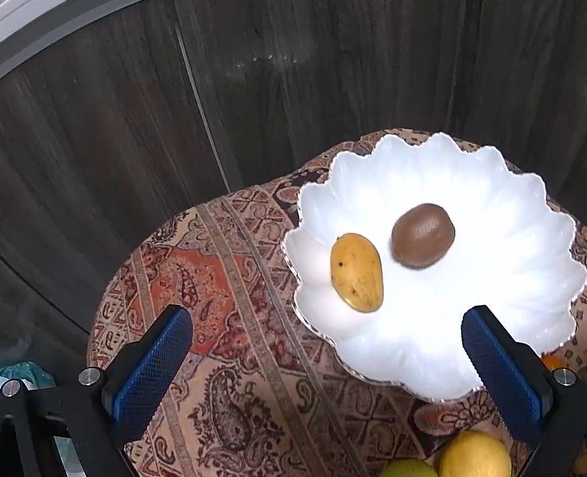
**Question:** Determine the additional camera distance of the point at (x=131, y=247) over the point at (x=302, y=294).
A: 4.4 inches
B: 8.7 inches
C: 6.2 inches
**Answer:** B: 8.7 inches

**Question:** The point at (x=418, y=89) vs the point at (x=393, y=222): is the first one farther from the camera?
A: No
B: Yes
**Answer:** B: Yes

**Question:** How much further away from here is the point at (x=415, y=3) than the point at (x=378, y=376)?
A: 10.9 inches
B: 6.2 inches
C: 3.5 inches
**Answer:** B: 6.2 inches

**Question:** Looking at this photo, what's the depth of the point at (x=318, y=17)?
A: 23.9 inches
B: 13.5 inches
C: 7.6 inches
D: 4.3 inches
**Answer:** B: 13.5 inches

